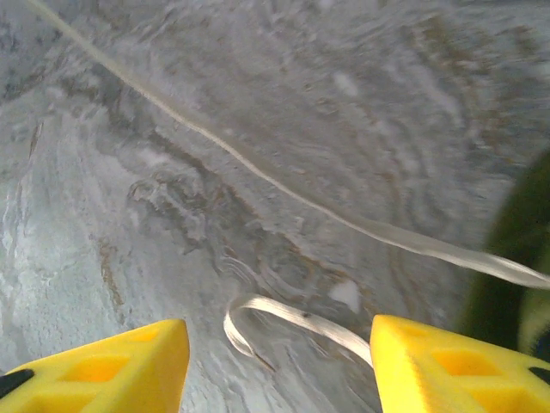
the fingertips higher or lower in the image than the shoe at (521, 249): Lower.
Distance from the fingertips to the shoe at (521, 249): 0.15 m.
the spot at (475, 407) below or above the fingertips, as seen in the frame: Below.
